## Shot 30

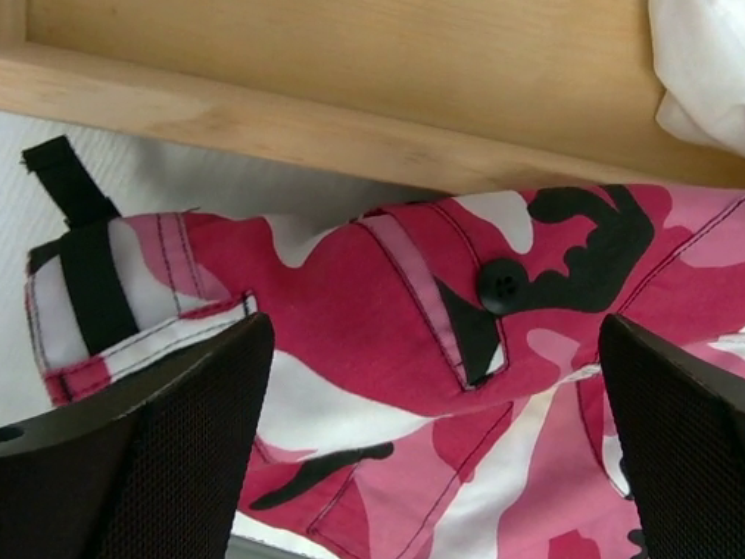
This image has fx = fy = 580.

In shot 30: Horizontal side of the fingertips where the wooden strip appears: left
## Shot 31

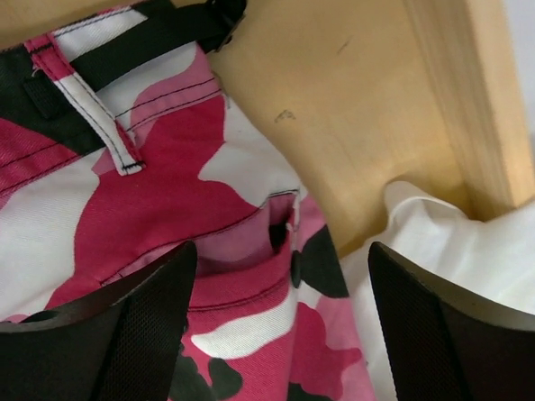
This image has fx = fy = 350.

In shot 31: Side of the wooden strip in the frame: right.
